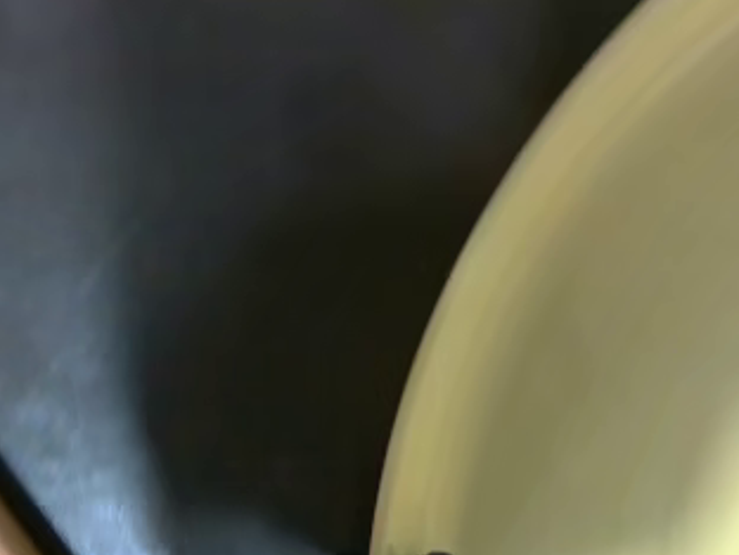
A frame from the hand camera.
> What's the range from the camera to point [249, 124] in centimeters? Leave out the unit.
8.7
> From this vantage point, how far off is point [34, 402] in centimeters? Leave out the unit.
9.0
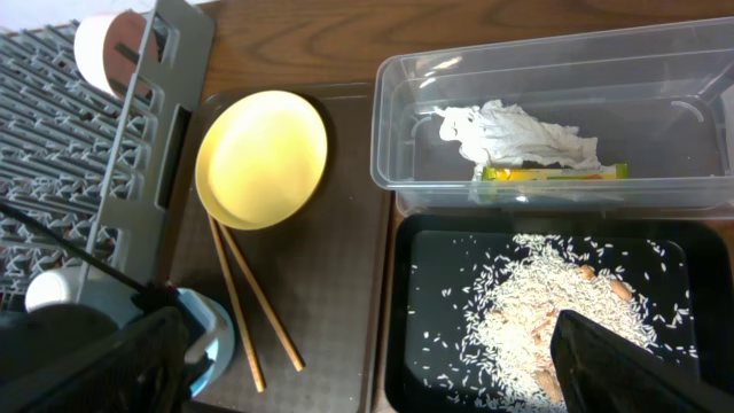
> What's the range from the camera to point [226, 106] in centimeters? Leave out the unit.
52.4
> From this vantage point, how far off is point [174, 238] in centimeters? Leave out the unit.
49.1
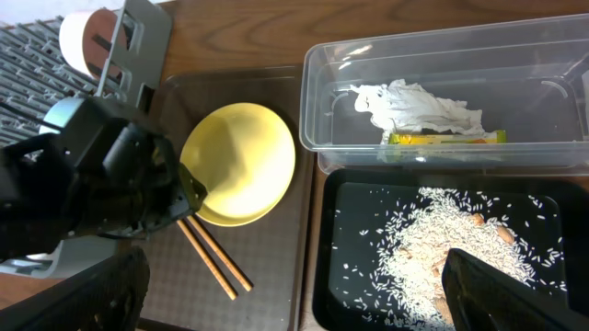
> What's the range from the camera to point [471, 125] in centimeters? Leave out the unit.
35.3
> From this vantage point, how far off is point [129, 185] in centimeters? Leave out the unit.
26.3
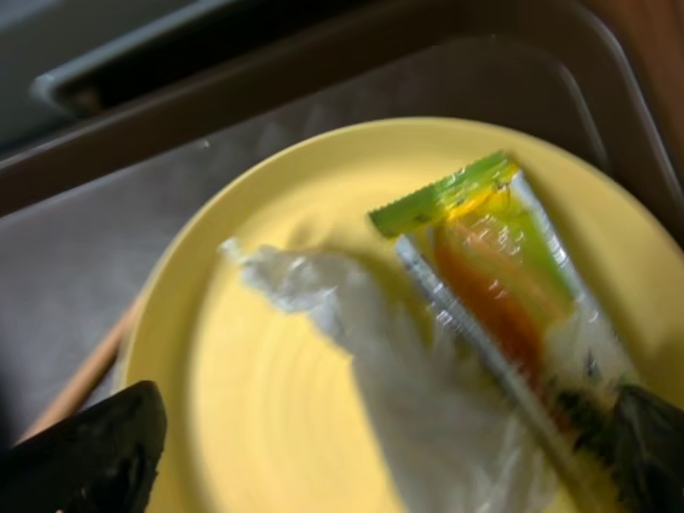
> What's the range from the camera to point [288, 261] in centimeters? Leave out the unit.
15.5
> From this vantage point, how far off is point [203, 117] in centimeters? Leave out the unit.
16.7
